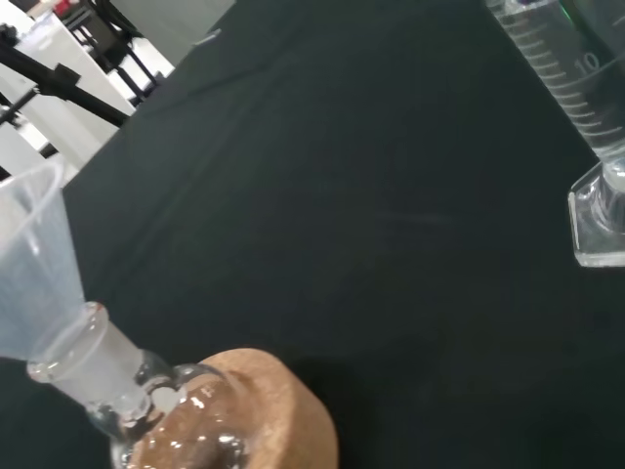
Operator: the surface at (488, 64) further than 700 mm from cam
(Y/N)
Robot: N
Operator: Which of these two is further from the camera: the surface at (11, 415), the surface at (97, 81)?
Robot: the surface at (97, 81)
Operator: Estimate how far from the lens the surface at (465, 77) is.
Robot: around 347 mm
Operator: Need depth of the surface at (18, 161) from the camera.
Robot: around 2542 mm
